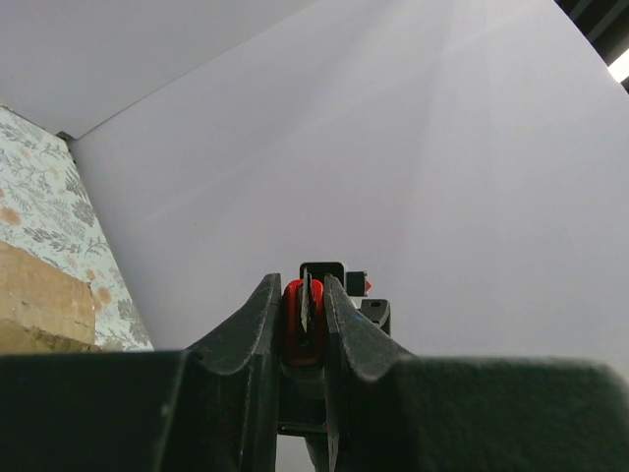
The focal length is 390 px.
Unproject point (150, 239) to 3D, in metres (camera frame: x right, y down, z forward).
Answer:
(-0.307, 0.000, 0.756)

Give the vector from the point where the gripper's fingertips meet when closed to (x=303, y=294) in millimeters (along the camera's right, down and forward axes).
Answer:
(0, -1, -27)

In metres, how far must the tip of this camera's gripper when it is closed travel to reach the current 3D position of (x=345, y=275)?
0.201

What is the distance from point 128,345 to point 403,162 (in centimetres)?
56.9

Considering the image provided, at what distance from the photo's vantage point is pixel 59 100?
28.06 inches

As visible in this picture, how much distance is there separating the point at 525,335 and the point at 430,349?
0.157 meters

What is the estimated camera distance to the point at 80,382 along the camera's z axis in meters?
0.032

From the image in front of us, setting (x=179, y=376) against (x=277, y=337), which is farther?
(x=277, y=337)

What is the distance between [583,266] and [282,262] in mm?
517

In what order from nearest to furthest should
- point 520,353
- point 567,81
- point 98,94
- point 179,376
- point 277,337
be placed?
point 179,376 < point 277,337 < point 520,353 < point 567,81 < point 98,94

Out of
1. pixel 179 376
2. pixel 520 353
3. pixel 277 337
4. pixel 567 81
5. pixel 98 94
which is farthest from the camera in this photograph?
pixel 98 94

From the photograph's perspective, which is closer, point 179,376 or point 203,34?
point 179,376

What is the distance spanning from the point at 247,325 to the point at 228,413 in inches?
1.70

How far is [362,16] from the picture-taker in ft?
2.540

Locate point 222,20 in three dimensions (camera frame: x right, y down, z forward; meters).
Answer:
(-0.161, -0.419, 0.730)

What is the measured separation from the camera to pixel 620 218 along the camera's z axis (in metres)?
0.647

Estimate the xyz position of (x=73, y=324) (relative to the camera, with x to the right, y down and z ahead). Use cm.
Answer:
(-12.0, 4.3, 19.6)

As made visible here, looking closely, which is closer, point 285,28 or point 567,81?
point 567,81

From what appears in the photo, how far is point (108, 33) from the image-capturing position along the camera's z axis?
64.4 centimetres

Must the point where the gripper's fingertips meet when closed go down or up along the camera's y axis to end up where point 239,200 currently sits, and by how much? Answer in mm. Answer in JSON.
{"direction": "up", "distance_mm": 94}

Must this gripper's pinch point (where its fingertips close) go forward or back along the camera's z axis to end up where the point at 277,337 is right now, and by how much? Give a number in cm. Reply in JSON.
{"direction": "back", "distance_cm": 5.0}

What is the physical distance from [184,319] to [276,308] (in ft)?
2.179

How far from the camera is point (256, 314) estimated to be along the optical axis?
103 millimetres

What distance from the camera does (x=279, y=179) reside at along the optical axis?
74.4 cm

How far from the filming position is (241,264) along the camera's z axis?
72.7cm

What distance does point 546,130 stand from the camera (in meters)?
0.687

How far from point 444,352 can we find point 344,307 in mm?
615
